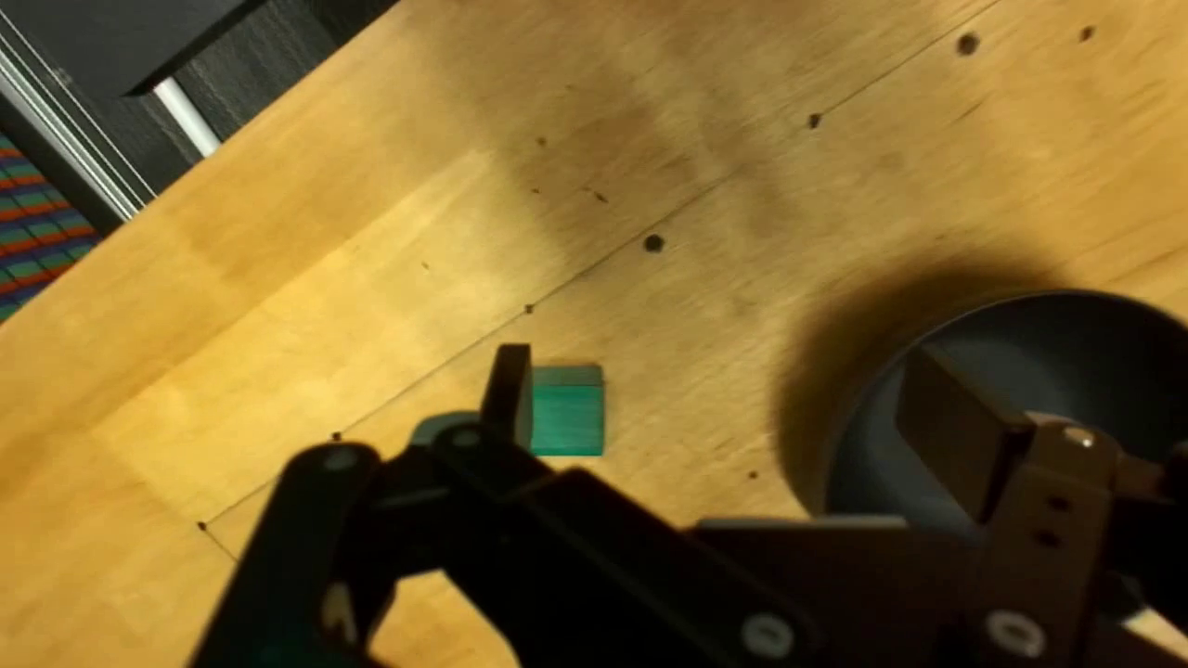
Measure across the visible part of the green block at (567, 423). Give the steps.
Actual size ≈ 4.7 cm
Edge pixels: (567, 366), (567, 455)
Size in the image = 455 - 366 = 89 px
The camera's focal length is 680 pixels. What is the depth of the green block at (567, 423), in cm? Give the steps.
Depth = focal length · actual size / size in the image = 680 · 4.7 / 89 = 35.9 cm
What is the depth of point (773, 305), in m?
0.348
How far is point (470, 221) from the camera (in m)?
0.340
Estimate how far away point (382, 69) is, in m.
0.323
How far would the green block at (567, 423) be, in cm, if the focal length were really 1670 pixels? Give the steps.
Depth = focal length · actual size / size in the image = 1670 · 4.7 / 89 = 88.2 cm
